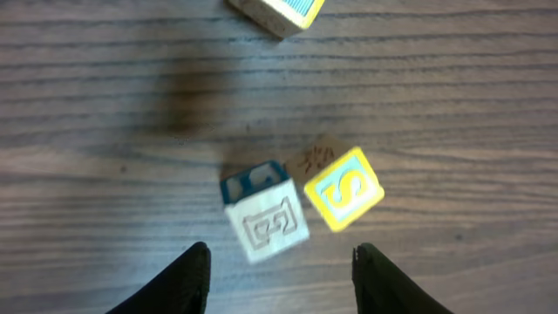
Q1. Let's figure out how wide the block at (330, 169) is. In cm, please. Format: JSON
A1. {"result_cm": 3.0}

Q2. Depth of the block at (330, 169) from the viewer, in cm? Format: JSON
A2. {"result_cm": 11.8}

